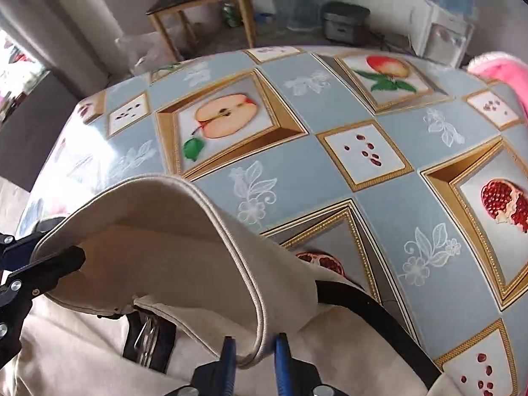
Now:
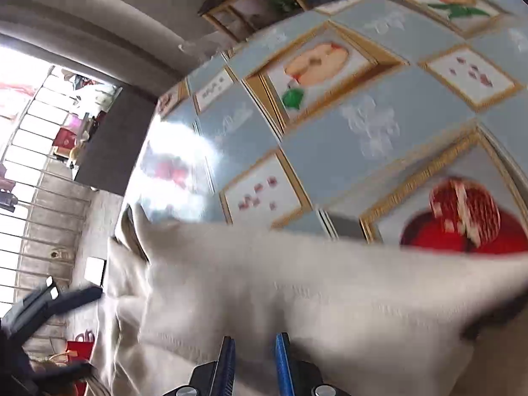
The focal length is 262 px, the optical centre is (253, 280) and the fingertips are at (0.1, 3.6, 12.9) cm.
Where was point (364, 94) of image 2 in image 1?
[256, 158]
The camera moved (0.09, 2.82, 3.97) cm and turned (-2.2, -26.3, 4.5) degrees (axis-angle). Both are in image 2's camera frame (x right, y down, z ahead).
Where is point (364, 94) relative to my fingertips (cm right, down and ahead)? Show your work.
In image 1: (256, 158)
Lens distortion: too large to triangulate
Depth ≈ 16.6 cm
Right of the camera ≈ 9.5 cm
Down from the camera ≈ -15.9 cm
From the fingertips = (right, down, depth) - fingertips = (9.5, -15.9, 16.6) - (0.1, 3.6, 12.9) = (9.4, -19.5, 3.7) cm
Would the fingertips close on that exact spot? no
